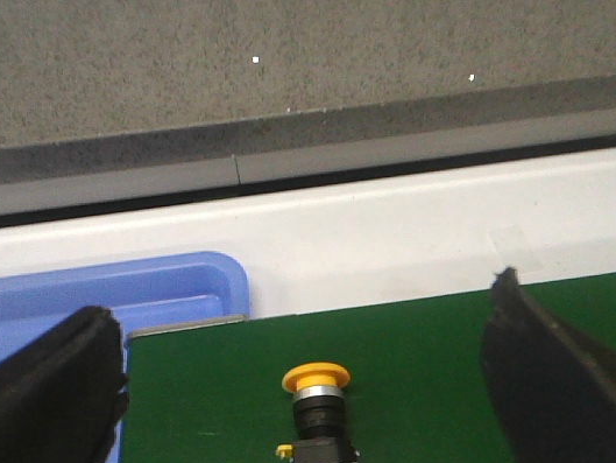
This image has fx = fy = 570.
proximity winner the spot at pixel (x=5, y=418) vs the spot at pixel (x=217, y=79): The spot at pixel (x=5, y=418)
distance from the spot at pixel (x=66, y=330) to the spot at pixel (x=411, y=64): 45 cm
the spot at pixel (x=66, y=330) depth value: 9 cm
